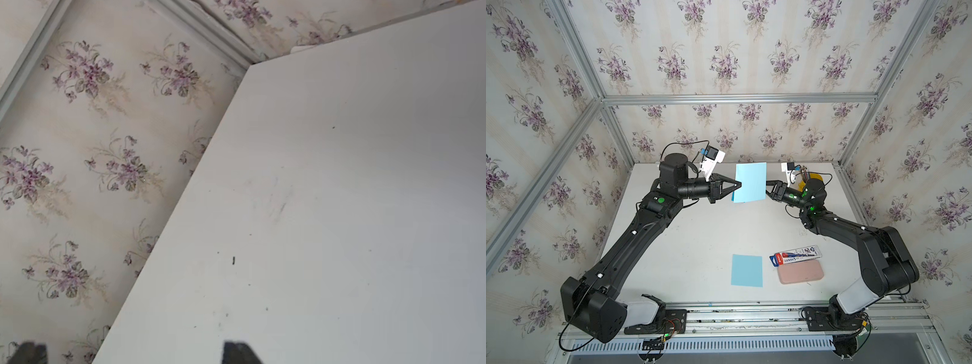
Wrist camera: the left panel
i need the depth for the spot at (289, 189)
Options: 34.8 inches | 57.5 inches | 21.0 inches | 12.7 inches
21.0 inches
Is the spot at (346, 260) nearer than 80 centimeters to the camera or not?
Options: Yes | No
Yes
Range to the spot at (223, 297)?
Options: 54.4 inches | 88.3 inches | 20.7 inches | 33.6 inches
20.7 inches
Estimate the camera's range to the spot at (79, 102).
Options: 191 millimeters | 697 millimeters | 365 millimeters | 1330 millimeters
697 millimeters
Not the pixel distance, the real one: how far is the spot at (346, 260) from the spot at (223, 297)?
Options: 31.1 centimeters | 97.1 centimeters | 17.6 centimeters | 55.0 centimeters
17.6 centimeters
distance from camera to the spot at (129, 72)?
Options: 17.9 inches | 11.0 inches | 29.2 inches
29.2 inches
